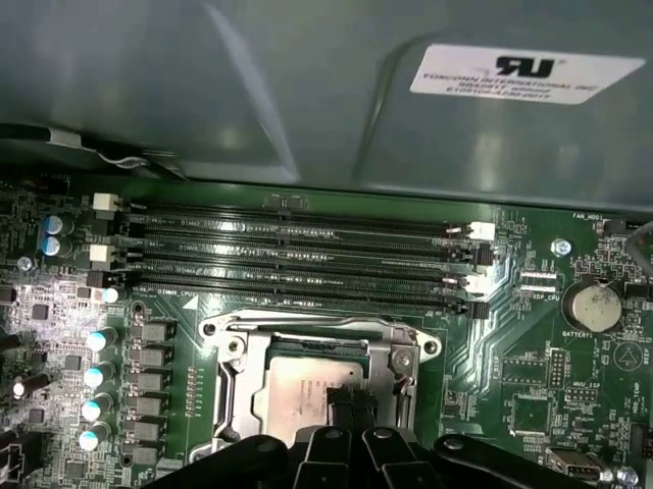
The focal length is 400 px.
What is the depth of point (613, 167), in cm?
10.8
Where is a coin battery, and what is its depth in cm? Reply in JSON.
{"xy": [594, 304], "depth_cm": 16.3}
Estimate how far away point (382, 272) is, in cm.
16.8
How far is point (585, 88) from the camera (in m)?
0.063
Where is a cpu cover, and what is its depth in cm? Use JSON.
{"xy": [379, 369], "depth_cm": 16.3}
